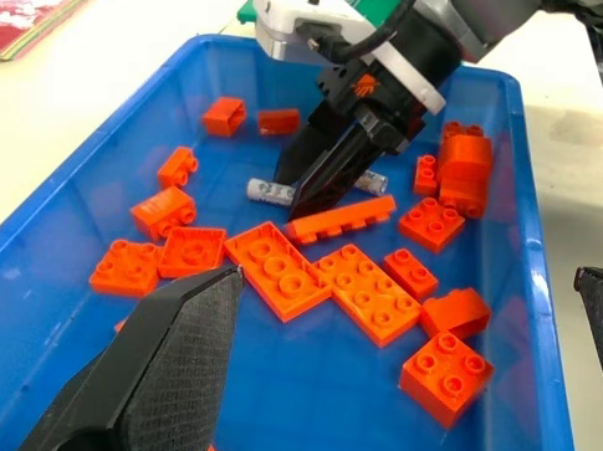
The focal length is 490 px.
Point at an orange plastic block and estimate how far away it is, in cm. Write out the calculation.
Position in the image: (379, 306)
Edges: (328, 255), (405, 331)
Apparent size = √((405 - 328)² + (331 - 255)²) = 108 px
Real size ≈ 5.8 cm
Distance = focal length · real size / apparent size = 490 · 5.8 / 108 = 26.3 cm
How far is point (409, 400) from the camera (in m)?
0.22
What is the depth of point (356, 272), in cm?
25.9
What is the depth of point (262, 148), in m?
0.35
